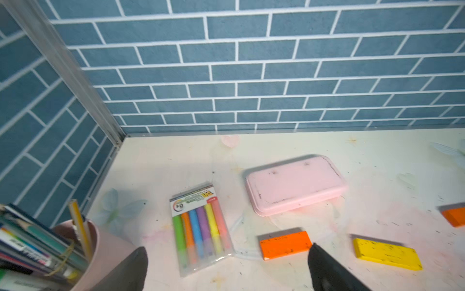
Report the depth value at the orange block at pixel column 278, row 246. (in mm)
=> 286 millimeters
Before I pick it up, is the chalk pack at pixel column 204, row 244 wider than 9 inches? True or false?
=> false
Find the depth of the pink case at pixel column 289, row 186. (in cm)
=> 33.7 centimeters
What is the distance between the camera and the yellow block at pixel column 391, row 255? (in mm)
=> 272 millimeters
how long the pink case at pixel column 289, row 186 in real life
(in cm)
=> 20.1 centimeters
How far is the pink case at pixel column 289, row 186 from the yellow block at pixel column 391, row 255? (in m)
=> 0.187 meters
